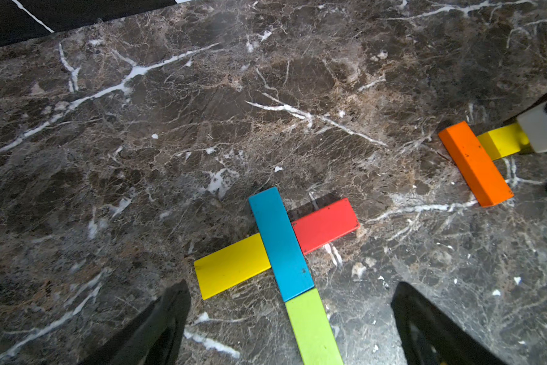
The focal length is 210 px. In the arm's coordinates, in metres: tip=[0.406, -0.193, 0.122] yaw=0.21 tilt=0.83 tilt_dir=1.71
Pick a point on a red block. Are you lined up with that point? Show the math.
Red block: pixel (332, 222)
Where the gripper would land if it went straight down: (279, 275)
Error right in the picture ≈ 0.050 m
Error up in the picture ≈ 0.042 m
Picture right, in the arm's axes = (cos(yaw), sin(yaw)) = (cos(0.21), sin(0.21)) = (0.978, 0.208)
Picture up, in the arm's axes = (-sin(yaw), cos(yaw)) = (-0.208, 0.978)
Move = error right × picture right + error up × picture up = 0.050 × (0.978, 0.208) + 0.042 × (-0.208, 0.978) = (0.040, 0.051) m
Target = tip + move = (0.406, -0.193) + (0.040, 0.051) = (0.446, -0.142) m
Length of the move = √(0.040² + 0.051²) = 0.065 m
Lined up (within 0.02 m)? 0.065 ≥ 0.02, so no
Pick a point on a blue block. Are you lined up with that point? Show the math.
Blue block: pixel (280, 243)
Where the gripper would land if it went straight down: (279, 275)
Error right in the picture ≈ 0.001 m
Error up in the picture ≈ 0.024 m
Picture right, in the arm's axes = (cos(yaw), sin(yaw)) = (cos(0.21), sin(0.21)) = (0.978, 0.208)
Picture up, in the arm's axes = (-sin(yaw), cos(yaw)) = (-0.208, 0.978)
Move = error right × picture right + error up × picture up = 0.001 × (0.978, 0.208) + 0.024 × (-0.208, 0.978) = (-0.004, 0.024) m
Target = tip + move = (0.406, -0.193) + (-0.004, 0.024) = (0.402, -0.169) m
Length of the move = √((-0.004)² + 0.024²) = 0.024 m
Lined up (within 0.02 m)? 0.024 ≥ 0.02, so no
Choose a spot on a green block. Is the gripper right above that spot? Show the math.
Green block: pixel (317, 346)
Where the gripper would land if it went straight down: (279, 275)
Error right in the picture ≈ 0.032 m
Error up in the picture ≈ -0.049 m
Picture right, in the arm's axes = (cos(yaw), sin(yaw)) = (cos(0.21), sin(0.21)) = (0.978, 0.208)
Picture up, in the arm's axes = (-sin(yaw), cos(yaw)) = (-0.208, 0.978)
Move = error right × picture right + error up × picture up = 0.032 × (0.978, 0.208) + (-0.049) × (-0.208, 0.978) = (0.041, -0.041) m
Target = tip + move = (0.406, -0.193) + (0.041, -0.041) = (0.447, -0.234) m
Length of the move = √(0.041² + (-0.041)²) = 0.058 m
Lined up (within 0.02 m)? 0.058 ≥ 0.02, so no
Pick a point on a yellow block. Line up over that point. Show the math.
Yellow block: pixel (235, 263)
Where the gripper would land if it went straight down: (279, 275)
Error right in the picture ≈ -0.038 m
Error up in the picture ≈ 0.009 m
Picture right, in the arm's axes = (cos(yaw), sin(yaw)) = (cos(0.21), sin(0.21)) = (0.978, 0.208)
Picture up, in the arm's axes = (-sin(yaw), cos(yaw)) = (-0.208, 0.978)
Move = error right × picture right + error up × picture up = -0.038 × (0.978, 0.208) + 0.009 × (-0.208, 0.978) = (-0.039, 0.001) m
Target = tip + move = (0.406, -0.193) + (-0.039, 0.001) = (0.367, -0.192) m
Length of the move = √((-0.039)² + 0.001²) = 0.039 m
Lined up before moving (within 0.02 m)? 0.039 ≥ 0.02, so no
